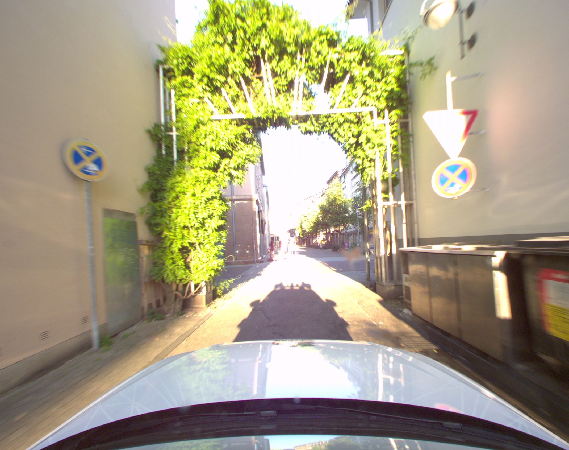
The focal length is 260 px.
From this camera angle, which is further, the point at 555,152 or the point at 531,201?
the point at 531,201

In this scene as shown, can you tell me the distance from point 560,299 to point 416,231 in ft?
13.9

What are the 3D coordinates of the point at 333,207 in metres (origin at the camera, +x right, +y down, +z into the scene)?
(8.25, -2.69, 43.14)

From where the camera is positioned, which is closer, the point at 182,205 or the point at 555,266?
the point at 555,266

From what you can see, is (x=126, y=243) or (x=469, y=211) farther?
(x=126, y=243)

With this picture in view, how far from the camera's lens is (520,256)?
2609 mm

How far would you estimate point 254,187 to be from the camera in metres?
21.3

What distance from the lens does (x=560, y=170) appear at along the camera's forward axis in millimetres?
2895

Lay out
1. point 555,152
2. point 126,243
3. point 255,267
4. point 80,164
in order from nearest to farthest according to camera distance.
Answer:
point 555,152 → point 80,164 → point 126,243 → point 255,267

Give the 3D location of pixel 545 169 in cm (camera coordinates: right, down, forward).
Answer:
(314, -66, 308)

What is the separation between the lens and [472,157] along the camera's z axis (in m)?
4.29

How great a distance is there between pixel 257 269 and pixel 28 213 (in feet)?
43.3

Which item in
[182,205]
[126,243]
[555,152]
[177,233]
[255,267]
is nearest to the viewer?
[555,152]

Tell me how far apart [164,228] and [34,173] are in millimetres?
2762

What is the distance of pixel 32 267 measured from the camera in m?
3.16

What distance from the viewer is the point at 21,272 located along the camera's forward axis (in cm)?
301

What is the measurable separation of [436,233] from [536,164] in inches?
94.7

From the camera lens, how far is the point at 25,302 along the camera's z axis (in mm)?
3010

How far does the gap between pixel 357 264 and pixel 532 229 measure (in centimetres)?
1234

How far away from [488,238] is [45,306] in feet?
20.6

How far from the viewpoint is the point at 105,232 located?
14.5 ft

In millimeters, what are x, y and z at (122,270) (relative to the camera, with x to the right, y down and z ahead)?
(-3006, 854, 4827)

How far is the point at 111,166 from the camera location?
4432 mm
